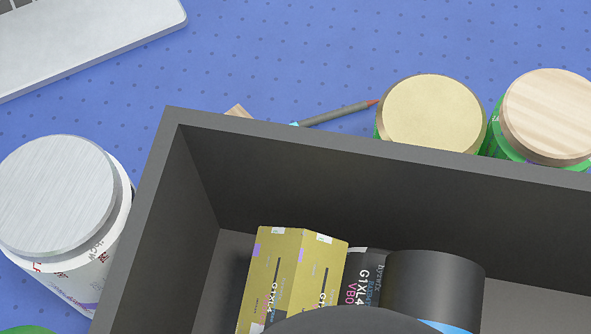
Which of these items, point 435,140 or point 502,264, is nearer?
point 435,140

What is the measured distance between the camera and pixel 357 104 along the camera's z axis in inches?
22.66

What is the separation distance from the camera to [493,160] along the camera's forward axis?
0.367 metres

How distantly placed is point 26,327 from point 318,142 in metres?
0.186

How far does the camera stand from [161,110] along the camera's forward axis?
1.937ft

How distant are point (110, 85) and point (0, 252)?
0.171 meters

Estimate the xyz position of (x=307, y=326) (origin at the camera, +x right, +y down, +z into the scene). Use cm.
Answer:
(0.6, 8.2, 34.7)

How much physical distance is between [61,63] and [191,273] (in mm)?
252

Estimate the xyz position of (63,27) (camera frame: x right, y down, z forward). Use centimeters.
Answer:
(-21.3, -12.8, 62.0)

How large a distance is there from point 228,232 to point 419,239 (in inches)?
6.04

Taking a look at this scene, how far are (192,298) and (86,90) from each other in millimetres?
230

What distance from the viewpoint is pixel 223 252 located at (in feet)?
1.729

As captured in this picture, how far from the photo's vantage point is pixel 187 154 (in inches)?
16.33

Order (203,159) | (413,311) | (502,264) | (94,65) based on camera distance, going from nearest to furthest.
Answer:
(413,311) → (203,159) → (502,264) → (94,65)

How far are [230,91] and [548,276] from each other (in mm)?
301

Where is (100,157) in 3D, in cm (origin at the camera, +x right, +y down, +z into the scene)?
(-11.5, -0.6, 40.0)

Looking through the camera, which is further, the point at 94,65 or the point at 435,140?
the point at 94,65

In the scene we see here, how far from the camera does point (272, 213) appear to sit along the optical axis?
48.2 centimetres

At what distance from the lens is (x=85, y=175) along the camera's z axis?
395 mm

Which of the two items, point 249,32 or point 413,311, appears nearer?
point 413,311

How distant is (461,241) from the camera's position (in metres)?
0.456

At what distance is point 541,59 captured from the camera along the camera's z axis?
0.597 m

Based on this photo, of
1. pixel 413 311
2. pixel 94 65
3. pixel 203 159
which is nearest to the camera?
pixel 413 311
